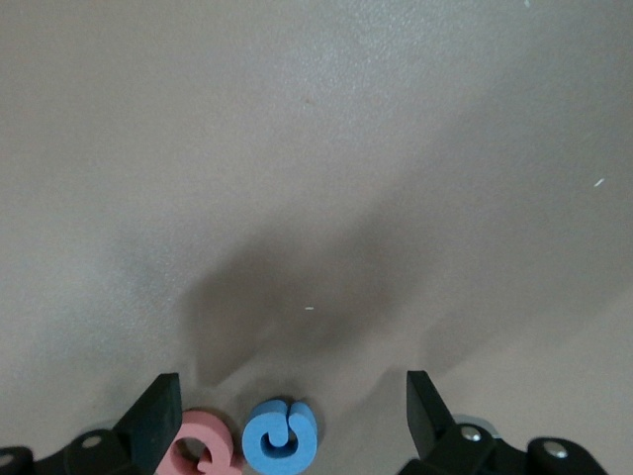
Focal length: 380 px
Q1. Is the camera closer to the point at <299, 397> than to the point at <230, 99>? Write 1 for yes and 0 for no.
A1. 0

Q2. Is distance camera to the point at <69, 459> smaller than 60 mm? Write 1 for yes and 0 for no.
A2. 0

Q3. What distance is the pinkish-red letter at <206, 450> from the camera at? Roughly is fine. Answer in a sentence.
A3. I'd say 166 mm.

Q4. How far away does the blue letter at <278, 438> sit from the point where this was shot? Roughly is fine. Answer in a sentence.
A4. It's 160 mm away.

Q5. Tell me the distance from the viewpoint to the point at <130, 137>. Roughly is fine. Tell me briefly.
A5. 144 mm.

Q6. Range to the point at <116, 257>? Roughly is fine. Tell me briefly.
A6. Somewhere near 153 mm.

Q7. For this image, determine the depth of the point at <584, 331>. Roughly is fine. Answer in a sentence.
A7. I'd say 158 mm.

